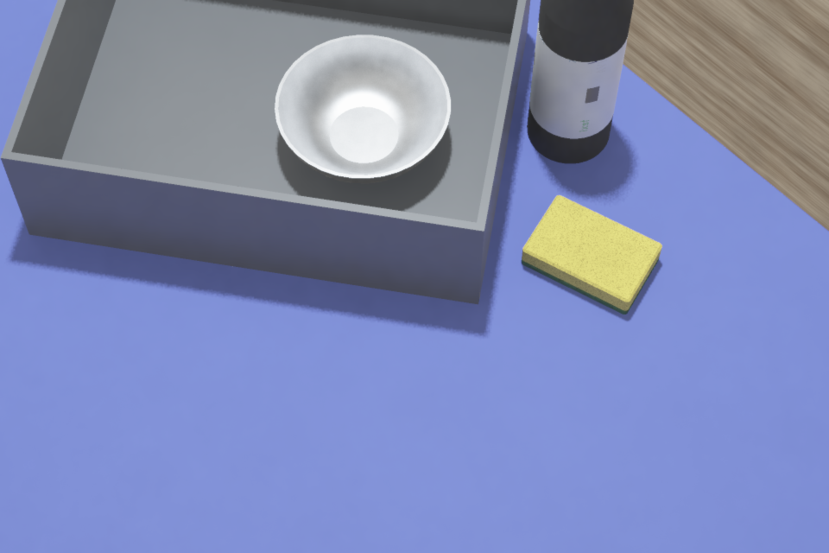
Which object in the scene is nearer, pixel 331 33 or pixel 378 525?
pixel 378 525

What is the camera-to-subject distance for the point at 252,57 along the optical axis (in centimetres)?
155.6

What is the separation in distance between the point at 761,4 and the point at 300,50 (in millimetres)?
572

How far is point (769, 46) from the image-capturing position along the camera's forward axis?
1875 millimetres

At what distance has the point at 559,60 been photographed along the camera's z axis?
4.527 ft

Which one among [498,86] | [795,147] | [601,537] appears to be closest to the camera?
[601,537]

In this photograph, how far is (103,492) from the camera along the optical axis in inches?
52.75

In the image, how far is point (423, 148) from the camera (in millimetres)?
1482

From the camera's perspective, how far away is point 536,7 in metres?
1.592

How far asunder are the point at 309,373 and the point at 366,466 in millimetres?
97

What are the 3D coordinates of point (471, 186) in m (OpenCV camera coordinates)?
(0.051, -0.081, 1.486)

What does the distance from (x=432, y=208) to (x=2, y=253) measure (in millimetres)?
379

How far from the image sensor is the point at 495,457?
4.452ft

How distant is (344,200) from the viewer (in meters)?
1.478

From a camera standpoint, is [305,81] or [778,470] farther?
[305,81]

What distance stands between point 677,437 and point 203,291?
42.1 cm

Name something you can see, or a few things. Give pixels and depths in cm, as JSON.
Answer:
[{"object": "bowl", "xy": [363, 108], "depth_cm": 152.3}]

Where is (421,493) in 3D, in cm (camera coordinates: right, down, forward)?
(0.6, 17.5, 134.1)
